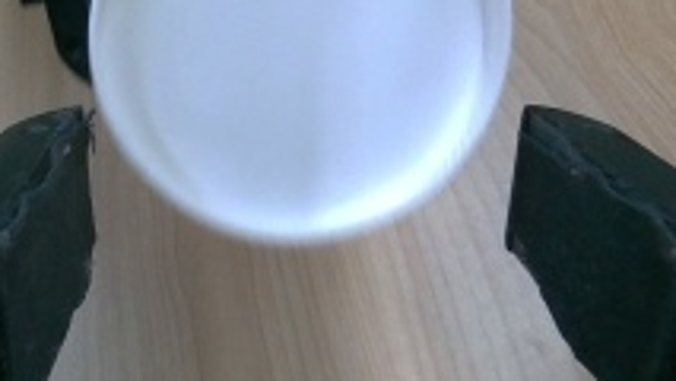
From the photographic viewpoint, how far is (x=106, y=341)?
0.198 meters

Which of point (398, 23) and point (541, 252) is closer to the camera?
point (541, 252)

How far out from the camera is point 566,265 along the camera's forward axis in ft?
0.300

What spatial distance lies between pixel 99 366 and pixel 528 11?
0.185 metres

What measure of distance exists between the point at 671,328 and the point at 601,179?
0.057 ft

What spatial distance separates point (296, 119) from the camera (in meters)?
0.120

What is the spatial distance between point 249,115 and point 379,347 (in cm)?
9.9

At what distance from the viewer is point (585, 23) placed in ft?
0.811

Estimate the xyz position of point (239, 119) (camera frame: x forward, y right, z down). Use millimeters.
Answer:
(119, -17, -13)

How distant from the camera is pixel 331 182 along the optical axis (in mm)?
122

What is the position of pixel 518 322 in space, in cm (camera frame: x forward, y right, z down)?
(19.9, 4.8, 3.5)

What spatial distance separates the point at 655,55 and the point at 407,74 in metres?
0.152

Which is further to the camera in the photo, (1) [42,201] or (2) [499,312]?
(2) [499,312]

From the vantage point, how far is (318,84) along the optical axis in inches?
4.72

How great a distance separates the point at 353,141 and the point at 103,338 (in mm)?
117

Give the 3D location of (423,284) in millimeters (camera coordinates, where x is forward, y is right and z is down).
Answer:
(205, 23, 26)

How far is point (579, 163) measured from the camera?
87 millimetres

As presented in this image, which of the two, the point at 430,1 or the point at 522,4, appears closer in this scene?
the point at 430,1

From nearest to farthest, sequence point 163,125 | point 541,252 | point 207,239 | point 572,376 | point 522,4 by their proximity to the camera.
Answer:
point 541,252 → point 163,125 → point 572,376 → point 207,239 → point 522,4

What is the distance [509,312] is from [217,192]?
0.109 metres

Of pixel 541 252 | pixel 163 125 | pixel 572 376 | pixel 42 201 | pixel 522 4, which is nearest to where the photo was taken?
pixel 42 201

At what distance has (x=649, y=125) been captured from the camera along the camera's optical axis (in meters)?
0.227

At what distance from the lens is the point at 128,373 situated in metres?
0.194
